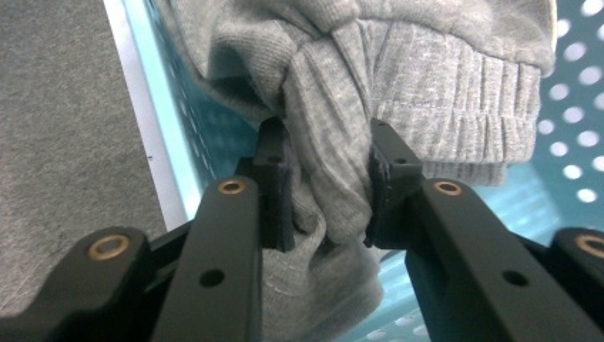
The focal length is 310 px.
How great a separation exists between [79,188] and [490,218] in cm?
103.2

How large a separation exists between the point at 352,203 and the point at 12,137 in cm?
115.7

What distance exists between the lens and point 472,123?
0.115 m

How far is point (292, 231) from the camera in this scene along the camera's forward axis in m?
0.094

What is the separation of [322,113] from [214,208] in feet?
0.144

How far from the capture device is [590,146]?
0.547 feet

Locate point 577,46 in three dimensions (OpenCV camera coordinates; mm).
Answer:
(144, -65, 161)

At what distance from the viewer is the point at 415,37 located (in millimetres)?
108

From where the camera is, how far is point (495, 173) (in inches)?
5.04

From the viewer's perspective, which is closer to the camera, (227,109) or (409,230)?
(409,230)

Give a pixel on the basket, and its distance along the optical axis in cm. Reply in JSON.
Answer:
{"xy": [225, 140], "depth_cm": 17.6}

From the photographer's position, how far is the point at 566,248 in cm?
6.2

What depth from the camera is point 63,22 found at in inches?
38.98

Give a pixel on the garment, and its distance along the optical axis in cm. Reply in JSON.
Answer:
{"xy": [428, 107], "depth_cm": 11.2}

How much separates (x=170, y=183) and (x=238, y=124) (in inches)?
1.94

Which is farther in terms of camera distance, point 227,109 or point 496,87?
point 227,109

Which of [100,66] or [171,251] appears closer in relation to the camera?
[171,251]

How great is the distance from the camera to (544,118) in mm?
184

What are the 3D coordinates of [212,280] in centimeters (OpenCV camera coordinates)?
(-1.6, 2.0, 5.5)
